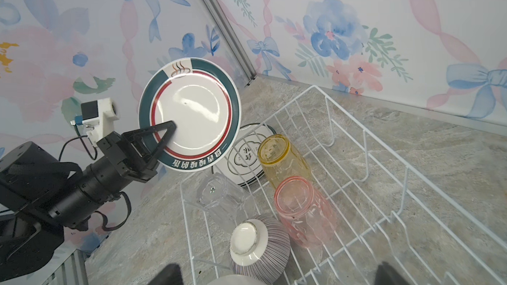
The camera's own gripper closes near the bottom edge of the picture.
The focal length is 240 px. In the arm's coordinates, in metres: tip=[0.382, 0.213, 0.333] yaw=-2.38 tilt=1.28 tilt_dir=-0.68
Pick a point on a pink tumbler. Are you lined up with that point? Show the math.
Pink tumbler: pixel (305, 209)
Where the gripper would land if lowered vertically: below the picture
Gap right in the picture ≈ -0.041 m
Gap up in the picture ≈ 0.143 m
Picture right, in the arm's axes = (cos(yaw), sin(yaw)) = (cos(-2.38), sin(-2.38)) = (-0.724, -0.690)
Picture up, in the arm's axes = (-sin(yaw), cos(yaw)) = (0.690, -0.724)
Move = gap right × picture right + gap up × picture up = -0.041 × (-0.724, -0.690) + 0.143 × (0.690, -0.724) = (0.128, -0.075) m
Target = tip + move = (0.382, 0.213) + (0.128, -0.075) = (0.510, 0.138) m
Length of the move = √(0.128² + (-0.075)²) = 0.148 m
Lined up (within 0.02 m)? 0.148 ≥ 0.02, so no
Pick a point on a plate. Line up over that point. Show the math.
Plate: pixel (191, 95)
Where the gripper would land if lowered vertically: below the picture
Gap right in the picture ≈ -0.202 m
Gap up in the picture ≈ 0.335 m
Picture right, in the arm's axes = (cos(yaw), sin(yaw)) = (cos(-2.38), sin(-2.38)) = (-0.724, -0.690)
Picture up, in the arm's axes = (-sin(yaw), cos(yaw)) = (0.690, -0.724)
Move = gap right × picture right + gap up × picture up = -0.202 × (-0.724, -0.690) + 0.335 × (0.690, -0.724) = (0.377, -0.103) m
Target = tip + move = (0.382, 0.213) + (0.377, -0.103) = (0.759, 0.110) m
Length of the move = √(0.377² + (-0.103)²) = 0.391 m
Lined up before moving (within 0.02 m)? 0.391 ≥ 0.02, so no
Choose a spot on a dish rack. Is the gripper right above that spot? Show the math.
Dish rack: pixel (404, 225)
Where the gripper would land if lowered vertically: below the picture
Gap right in the picture ≈ 0.086 m
Gap up in the picture ≈ 0.146 m
Picture right, in the arm's axes = (cos(yaw), sin(yaw)) = (cos(-2.38), sin(-2.38)) = (-0.724, -0.690)
Picture up, in the arm's axes = (-sin(yaw), cos(yaw)) = (0.690, -0.724)
Move = gap right × picture right + gap up × picture up = 0.086 × (-0.724, -0.690) + 0.146 × (0.690, -0.724) = (0.038, -0.165) m
Target = tip + move = (0.382, 0.213) + (0.038, -0.165) = (0.420, 0.048) m
Length of the move = √(0.038² + (-0.165)²) = 0.169 m
Lined up (within 0.02 m)? 0.169 ≥ 0.02, so no
